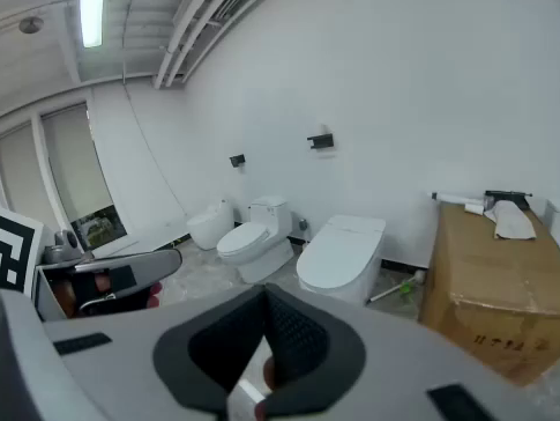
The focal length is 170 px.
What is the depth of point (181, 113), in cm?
269.8
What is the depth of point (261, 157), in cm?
180.8
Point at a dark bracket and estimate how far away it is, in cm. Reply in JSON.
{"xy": [321, 142], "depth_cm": 124.4}
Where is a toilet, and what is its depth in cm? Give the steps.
Position in the image: (256, 246)
Opposite edges: (236, 267), (289, 211)
Apparent size = √((289 - 236)² + (267 - 211)²) = 77 px
Physical size ≈ 70.4 cm
Depth = focal length × physical size / apparent size = 170 × 70.4 / 77 = 155.4 cm
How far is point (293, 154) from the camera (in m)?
1.486
